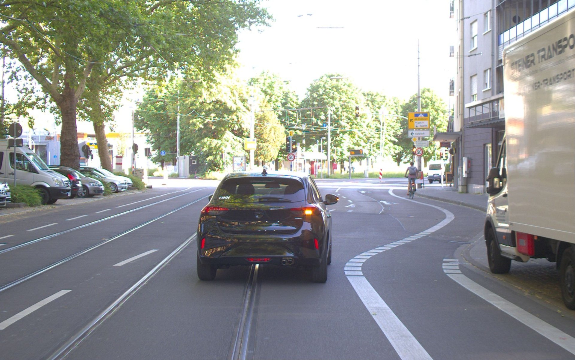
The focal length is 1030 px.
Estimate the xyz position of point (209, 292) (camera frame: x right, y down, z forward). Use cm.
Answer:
(-93, 141, 1259)

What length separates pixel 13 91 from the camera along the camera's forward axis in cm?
7631

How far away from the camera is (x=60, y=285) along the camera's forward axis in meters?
12.9

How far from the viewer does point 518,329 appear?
32.5 feet

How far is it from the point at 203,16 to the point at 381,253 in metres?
46.1

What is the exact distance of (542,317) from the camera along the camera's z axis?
10.8m

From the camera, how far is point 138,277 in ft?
45.4

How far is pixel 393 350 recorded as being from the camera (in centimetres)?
859

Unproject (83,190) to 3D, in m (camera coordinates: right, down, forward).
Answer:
(-9.85, 0.68, 50.01)

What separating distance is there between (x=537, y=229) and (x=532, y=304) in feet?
3.36

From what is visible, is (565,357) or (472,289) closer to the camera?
(565,357)

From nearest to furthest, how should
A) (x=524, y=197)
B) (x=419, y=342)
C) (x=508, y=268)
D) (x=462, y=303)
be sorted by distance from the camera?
(x=419, y=342) → (x=462, y=303) → (x=524, y=197) → (x=508, y=268)

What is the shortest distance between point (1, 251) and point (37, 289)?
5.75 m

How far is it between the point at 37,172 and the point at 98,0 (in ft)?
24.5

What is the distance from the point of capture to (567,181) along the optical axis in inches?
433

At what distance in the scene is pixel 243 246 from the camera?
489 inches

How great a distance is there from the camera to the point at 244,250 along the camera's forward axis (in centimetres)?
1249

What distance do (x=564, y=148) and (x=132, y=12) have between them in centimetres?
3335

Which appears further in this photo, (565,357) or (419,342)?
(419,342)

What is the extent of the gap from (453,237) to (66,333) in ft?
48.5

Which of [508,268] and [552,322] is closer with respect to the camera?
[552,322]

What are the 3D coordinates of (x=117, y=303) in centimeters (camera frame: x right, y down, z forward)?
(-186, 139, 1136)

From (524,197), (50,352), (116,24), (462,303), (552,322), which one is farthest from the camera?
(116,24)
